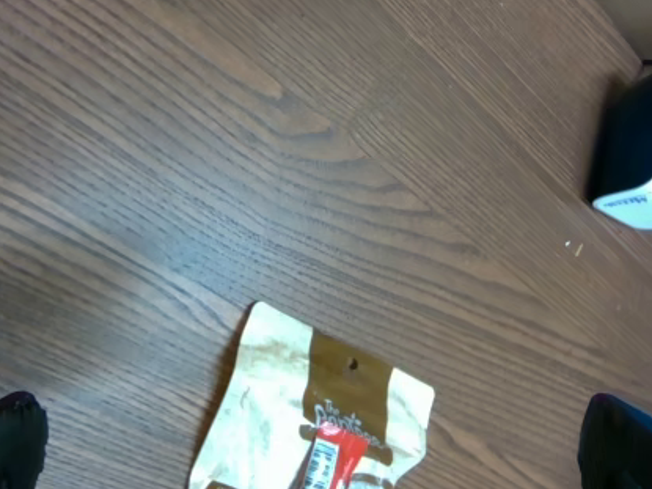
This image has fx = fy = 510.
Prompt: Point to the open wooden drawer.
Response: I can't tell, because I don't see any open wooden drawer.

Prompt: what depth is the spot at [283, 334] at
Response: In camera coordinates, the spot at [283, 334] has a depth of 29.6 centimetres.

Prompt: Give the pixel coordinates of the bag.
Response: [313, 428]

